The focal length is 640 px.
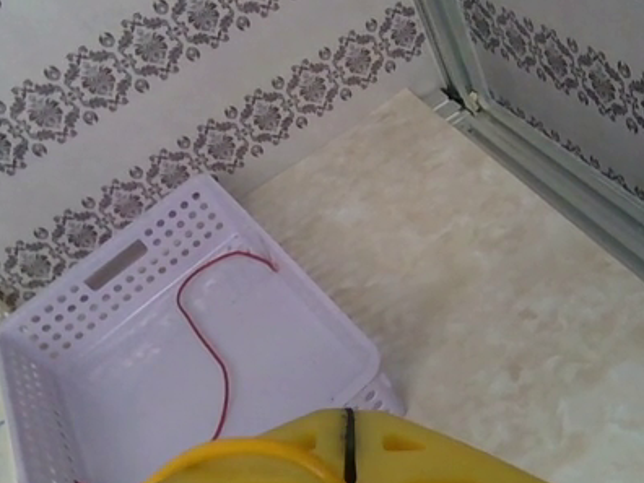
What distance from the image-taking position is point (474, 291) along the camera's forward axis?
0.52 metres

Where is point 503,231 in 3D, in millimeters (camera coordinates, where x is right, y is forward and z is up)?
(156, 544, 9)

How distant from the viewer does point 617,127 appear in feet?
1.70

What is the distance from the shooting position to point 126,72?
0.62 meters

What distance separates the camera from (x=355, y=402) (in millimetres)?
414

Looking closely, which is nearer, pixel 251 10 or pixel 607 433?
pixel 607 433

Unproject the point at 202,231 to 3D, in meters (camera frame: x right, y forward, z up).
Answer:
(-0.125, 0.677, 0.011)

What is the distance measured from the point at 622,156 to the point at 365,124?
0.971 feet

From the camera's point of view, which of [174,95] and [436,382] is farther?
[174,95]

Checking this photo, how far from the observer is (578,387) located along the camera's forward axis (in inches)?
16.86

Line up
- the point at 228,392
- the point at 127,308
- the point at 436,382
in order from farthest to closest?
1. the point at 127,308
2. the point at 228,392
3. the point at 436,382

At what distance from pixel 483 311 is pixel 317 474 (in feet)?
1.46

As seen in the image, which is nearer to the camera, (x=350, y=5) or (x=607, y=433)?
(x=607, y=433)

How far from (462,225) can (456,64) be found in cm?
24.0

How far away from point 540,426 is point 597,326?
8.5 centimetres

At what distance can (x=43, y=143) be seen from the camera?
634mm

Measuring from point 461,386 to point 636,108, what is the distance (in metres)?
0.25

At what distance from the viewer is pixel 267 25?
0.64 m

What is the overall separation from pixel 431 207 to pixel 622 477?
11.38 inches

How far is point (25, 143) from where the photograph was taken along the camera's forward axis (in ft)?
2.06

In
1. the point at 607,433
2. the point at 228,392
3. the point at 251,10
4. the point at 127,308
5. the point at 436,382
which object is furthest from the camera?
the point at 127,308

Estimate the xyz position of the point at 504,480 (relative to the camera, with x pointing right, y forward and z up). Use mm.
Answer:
(20, 71, -26)

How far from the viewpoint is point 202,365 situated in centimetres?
59.1
